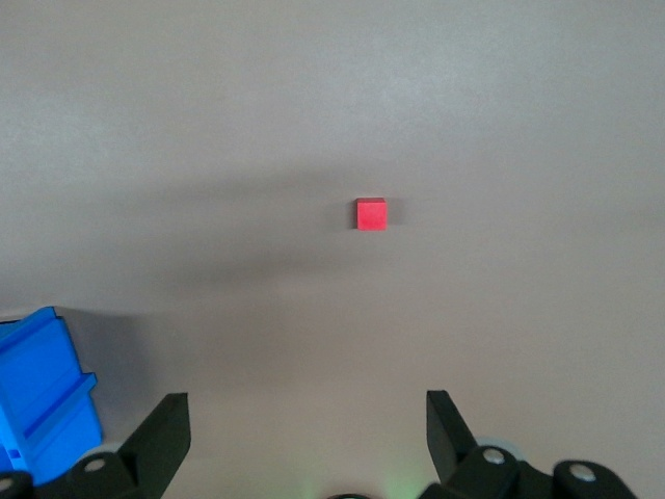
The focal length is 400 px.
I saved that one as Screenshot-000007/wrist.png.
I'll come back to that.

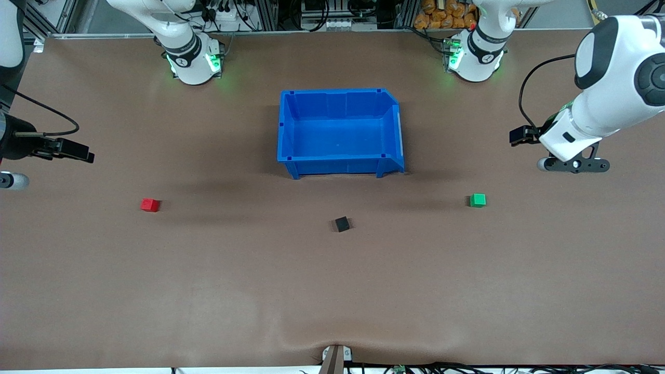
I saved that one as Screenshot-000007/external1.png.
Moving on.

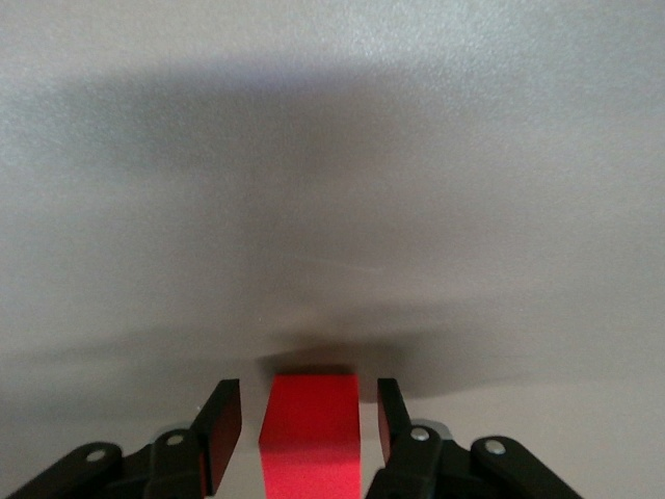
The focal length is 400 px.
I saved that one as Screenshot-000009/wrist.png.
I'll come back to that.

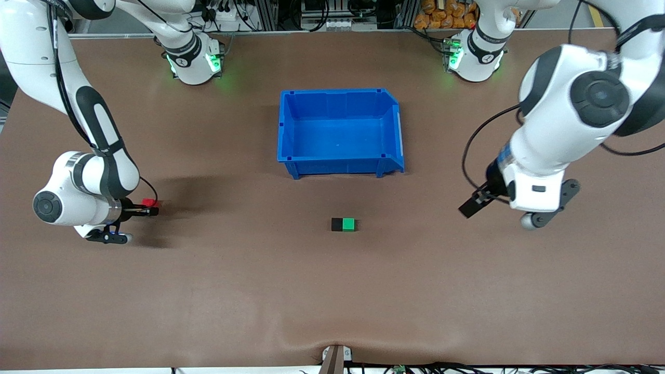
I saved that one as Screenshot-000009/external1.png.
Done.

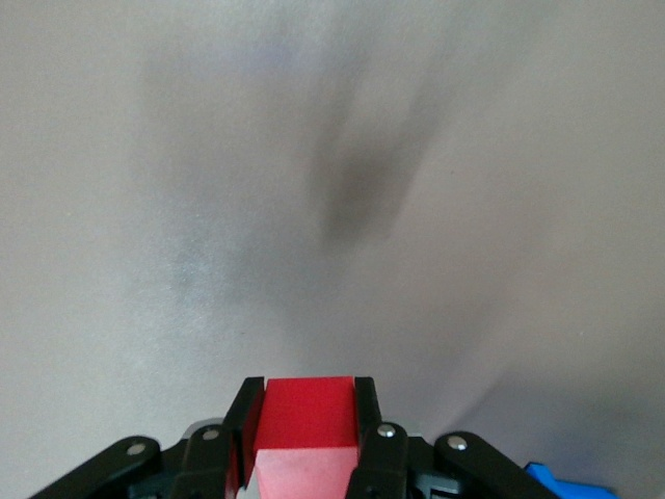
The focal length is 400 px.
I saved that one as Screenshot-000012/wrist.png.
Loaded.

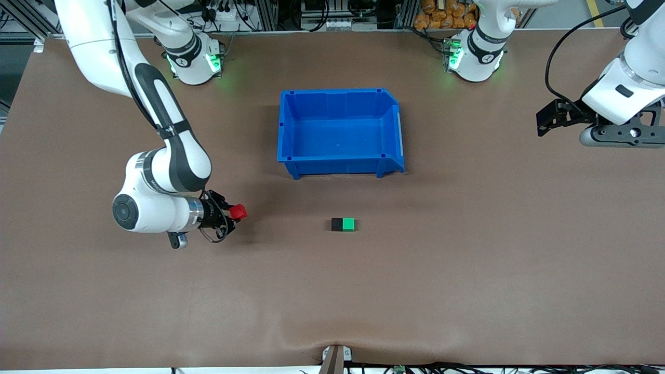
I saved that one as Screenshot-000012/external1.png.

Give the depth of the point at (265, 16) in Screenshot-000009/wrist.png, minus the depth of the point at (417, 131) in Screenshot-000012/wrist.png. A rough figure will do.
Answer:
-9cm
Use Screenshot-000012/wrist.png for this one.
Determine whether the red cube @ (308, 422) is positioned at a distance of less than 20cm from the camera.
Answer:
Yes
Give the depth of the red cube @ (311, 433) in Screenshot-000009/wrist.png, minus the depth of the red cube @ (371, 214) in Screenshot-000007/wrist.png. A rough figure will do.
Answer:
-36cm
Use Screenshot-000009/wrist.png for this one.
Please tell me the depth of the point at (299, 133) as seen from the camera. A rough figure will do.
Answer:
13cm
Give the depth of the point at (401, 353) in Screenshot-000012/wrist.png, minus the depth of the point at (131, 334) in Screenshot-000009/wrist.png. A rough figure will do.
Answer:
12cm
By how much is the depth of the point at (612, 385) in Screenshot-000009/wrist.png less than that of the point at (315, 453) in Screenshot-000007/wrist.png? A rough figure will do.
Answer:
49cm
